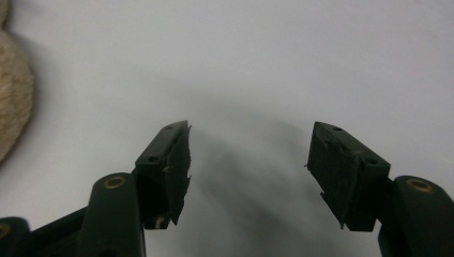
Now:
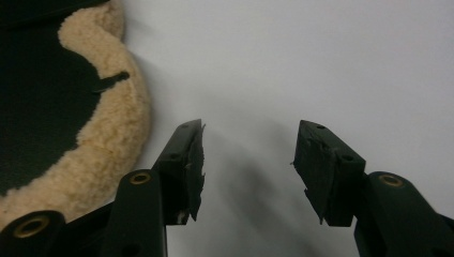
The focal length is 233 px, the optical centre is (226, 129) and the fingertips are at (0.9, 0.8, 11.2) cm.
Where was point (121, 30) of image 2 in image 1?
[4, 10]
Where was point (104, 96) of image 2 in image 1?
out of view
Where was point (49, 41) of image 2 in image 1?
out of view
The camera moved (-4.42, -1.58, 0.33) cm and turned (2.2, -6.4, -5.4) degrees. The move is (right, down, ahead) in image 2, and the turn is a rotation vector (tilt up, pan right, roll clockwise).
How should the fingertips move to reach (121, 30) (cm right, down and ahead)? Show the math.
In image 1: (4, 10)
Lens distortion: small
Corrected for the turn = (4, 10) rotated by (-2.2, 6.4, 5.4) degrees = (63, 14)
Disparity in x = 63 - 121 = -58 px
Pixels from centre = 63 - 226 = -163 px
Depth = (focal length * move right - pixels from centre * move ahead) / disparity = (233 * (-4.42) - (-163) * 0.33) / (-58) = (-1029.86 - (-53.79)) / (-58) = -976.07 / (-58) = 16.8 cm
Right of the camera = (x - centre x) * depth / focal length = (121 - 226) * 16.8 / 233 = -7.6 cm
Down from the camera = (y - centre y) * depth / focal length = (30 - 129) * 16.8 / 233 = -7.1 cm
From the fingertips = (right, down, depth) - fingertips = (-7.6, -7.1, 16.8) - (0.9, 0.8, 11.2) = (-8.5, -7.9, 5.6) cm
Would closing now pinch that exact spot? no
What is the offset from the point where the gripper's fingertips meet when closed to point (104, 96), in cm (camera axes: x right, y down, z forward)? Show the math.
In image 1: out of view, so can't triangulate
Depth by eye: about 12.1 cm
Right of the camera = (x - centre x) * depth / focal length = (104 - 226) * 12.1 / 233 = -6.3 cm
Down from the camera = (y - centre y) * depth / focal length = (96 - 129) * 12.1 / 233 = -1.7 cm
From the fingertips = (right, down, depth) - fingertips = (-6.3, -1.7, 12.1) - (0.9, 0.8, 11.2) = (-7.2, -2.5, 0.9) cm
Would closing now pinch that exact spot? no
